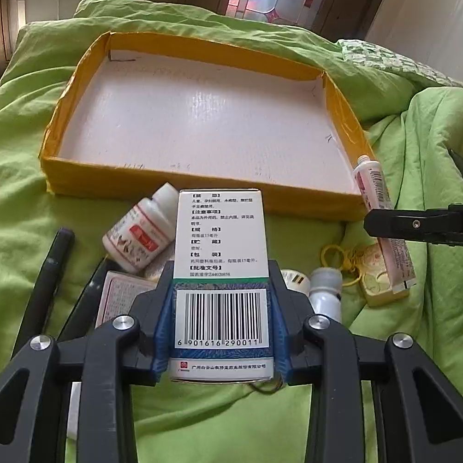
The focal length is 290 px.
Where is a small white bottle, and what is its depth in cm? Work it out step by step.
Pixel: (145, 230)
Opposite edges: (130, 209), (166, 247)
Apparent size = √((166 - 130)² + (247 - 209)²) = 52 px
Actual size ≈ 3.3 cm
Distance = focal length · actual size / apparent size = 290 · 3.3 / 52 = 18.4 cm
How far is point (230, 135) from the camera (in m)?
0.290
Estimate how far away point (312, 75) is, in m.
0.370
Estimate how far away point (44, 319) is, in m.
0.139
